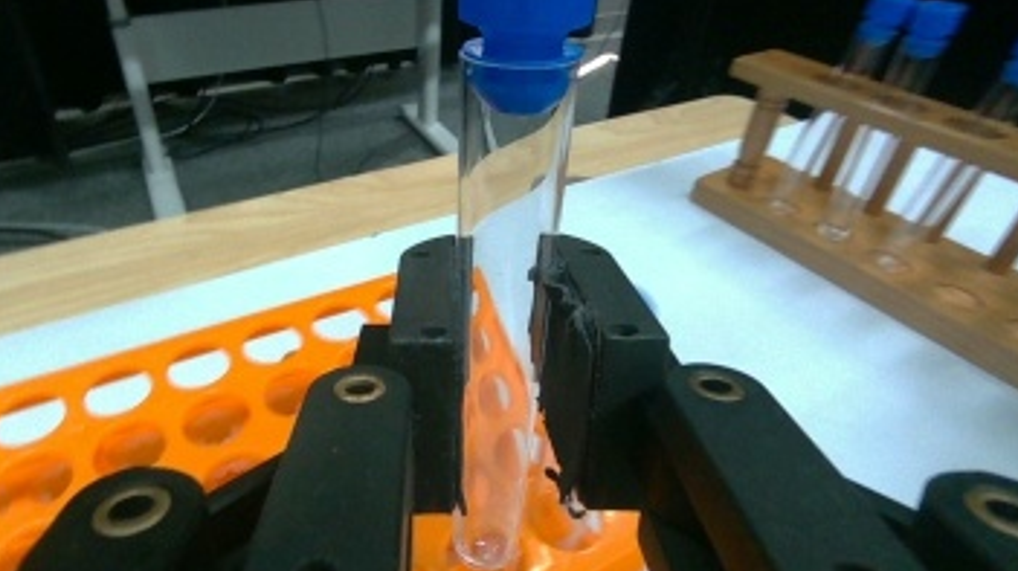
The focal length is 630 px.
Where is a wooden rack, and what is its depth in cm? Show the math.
Location: (981, 305)
Edges: (859, 295), (963, 110)
Apparent size = √((963 − 859)² + (295 − 110)²) = 212 px
Actual size ≈ 9.0 cm
Depth = focal length × actual size / apparent size = 630 × 9.0 / 212 = 26.7 cm
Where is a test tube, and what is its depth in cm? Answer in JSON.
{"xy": [938, 15], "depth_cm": 25.9}
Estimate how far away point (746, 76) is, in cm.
31.7
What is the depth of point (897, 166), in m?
0.323
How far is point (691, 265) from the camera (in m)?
0.319
